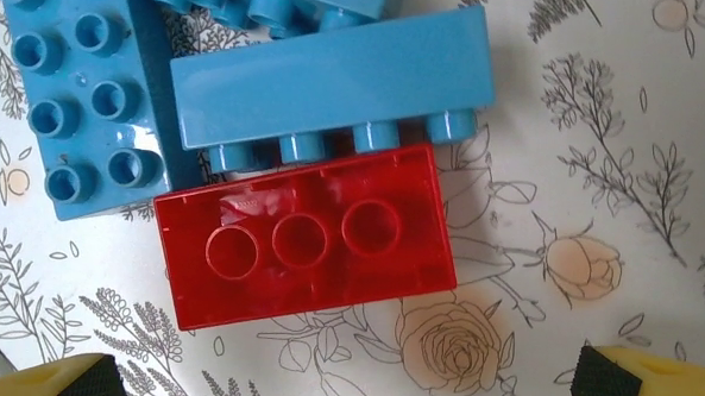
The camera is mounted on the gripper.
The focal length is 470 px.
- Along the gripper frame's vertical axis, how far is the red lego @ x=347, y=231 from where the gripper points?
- 2.2 cm up.
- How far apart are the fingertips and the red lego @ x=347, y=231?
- 2.9 cm.
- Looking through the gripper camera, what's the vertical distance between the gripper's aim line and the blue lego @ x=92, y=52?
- 5.7 cm up.
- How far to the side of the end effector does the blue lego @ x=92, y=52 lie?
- 5.8 cm left.
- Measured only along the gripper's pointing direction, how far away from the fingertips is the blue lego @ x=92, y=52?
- 4.0 cm.
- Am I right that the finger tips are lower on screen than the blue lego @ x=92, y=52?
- Yes.
